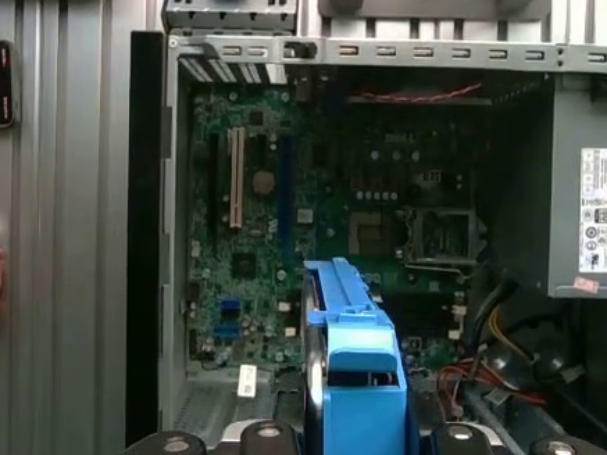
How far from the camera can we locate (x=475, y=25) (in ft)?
1.58

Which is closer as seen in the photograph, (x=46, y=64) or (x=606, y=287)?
(x=606, y=287)

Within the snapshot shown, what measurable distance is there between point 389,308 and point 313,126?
17.1 cm

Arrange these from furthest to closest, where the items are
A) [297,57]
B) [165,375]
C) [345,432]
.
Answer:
[165,375], [297,57], [345,432]

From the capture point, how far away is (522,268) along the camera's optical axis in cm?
38.0

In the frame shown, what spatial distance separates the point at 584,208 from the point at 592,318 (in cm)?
18.0

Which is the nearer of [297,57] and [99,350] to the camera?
[297,57]

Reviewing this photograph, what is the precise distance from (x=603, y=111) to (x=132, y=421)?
343 millimetres

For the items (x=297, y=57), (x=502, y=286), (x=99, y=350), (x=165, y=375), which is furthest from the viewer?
(x=99, y=350)

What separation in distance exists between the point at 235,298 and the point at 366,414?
354 millimetres

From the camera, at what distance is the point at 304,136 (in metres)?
0.47

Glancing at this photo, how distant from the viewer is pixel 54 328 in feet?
1.66

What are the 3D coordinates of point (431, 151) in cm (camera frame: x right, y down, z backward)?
(11.0, -6.6, -47.2)

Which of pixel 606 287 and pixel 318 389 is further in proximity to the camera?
pixel 606 287

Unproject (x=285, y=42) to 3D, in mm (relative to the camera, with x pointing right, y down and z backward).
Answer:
(-11, -109, -316)

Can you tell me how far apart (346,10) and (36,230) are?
13.50 inches

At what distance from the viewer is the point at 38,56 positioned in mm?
485

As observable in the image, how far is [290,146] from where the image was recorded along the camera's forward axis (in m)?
0.47

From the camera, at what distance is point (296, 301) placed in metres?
0.48

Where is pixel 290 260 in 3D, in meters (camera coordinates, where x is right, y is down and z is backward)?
(-0.011, 0.028, -0.482)

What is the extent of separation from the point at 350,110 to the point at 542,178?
0.18 meters

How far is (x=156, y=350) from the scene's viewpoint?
332 mm

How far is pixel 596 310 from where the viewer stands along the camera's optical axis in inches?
18.47
